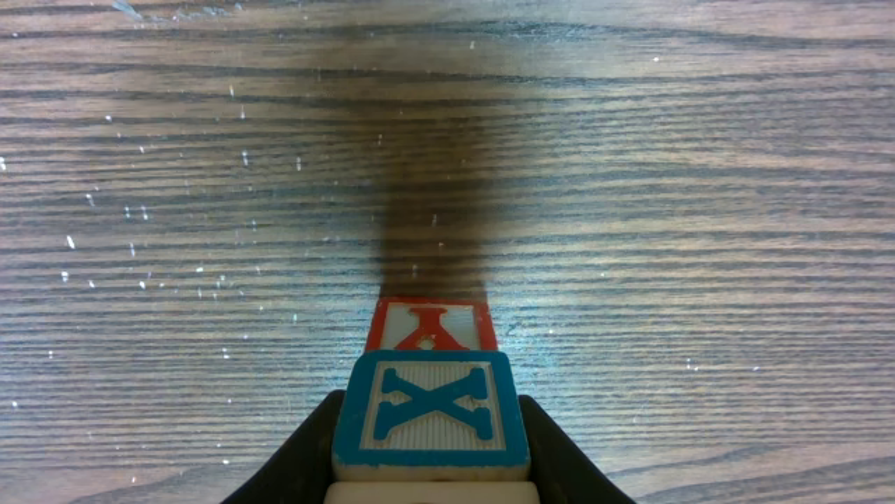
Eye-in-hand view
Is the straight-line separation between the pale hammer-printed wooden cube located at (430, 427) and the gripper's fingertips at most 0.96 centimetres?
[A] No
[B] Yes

A

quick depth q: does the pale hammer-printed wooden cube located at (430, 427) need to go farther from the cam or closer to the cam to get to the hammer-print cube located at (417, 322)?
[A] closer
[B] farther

B

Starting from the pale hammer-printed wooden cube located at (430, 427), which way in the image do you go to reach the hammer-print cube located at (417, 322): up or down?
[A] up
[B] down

A

